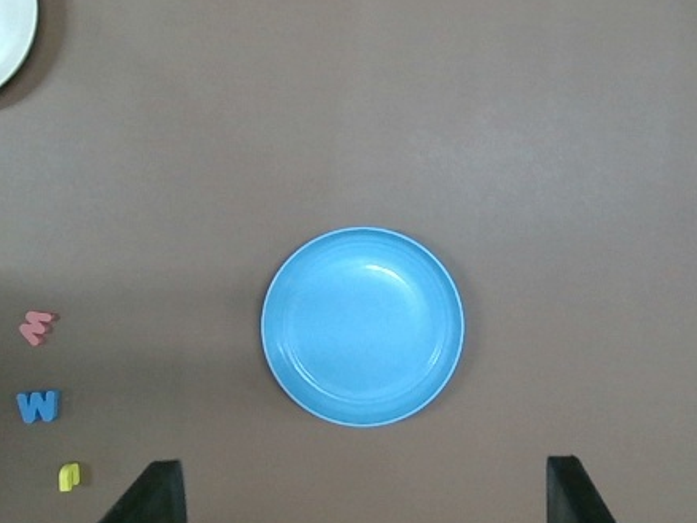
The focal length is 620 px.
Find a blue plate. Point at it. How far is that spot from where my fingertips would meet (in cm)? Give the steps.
Where the fingertips would meet: at (367, 466), depth ≈ 16.4 cm
Blue plate: at (363, 315), depth ≈ 62.0 cm
Ahead = object depth - fingertip depth = 62.0 - 16.4 = 45.6 cm
Right of the fingertips ≈ -3.3 cm
Down from the fingertips ≈ 1.4 cm
Straight-line distance = sqrt(ahead^2 + right^2 + down^2) = sqrt(45.6^2 + (-3.3)^2 + 1.4^2) = 45.7 cm
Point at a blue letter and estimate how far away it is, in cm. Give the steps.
Pixel: (34, 402)
Edge pixels: (19, 408), (58, 405)
Apparent size = sqrt((58 - 19)^2 + (408 - 405)^2) = 39 px
True size ≈ 4.1 cm
Distance from the camera = focal length * true size / apparent size = 620 * 4.1 / 39 = 65.2 cm
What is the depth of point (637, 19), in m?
0.620
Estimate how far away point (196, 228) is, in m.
0.621
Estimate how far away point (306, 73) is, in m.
0.617
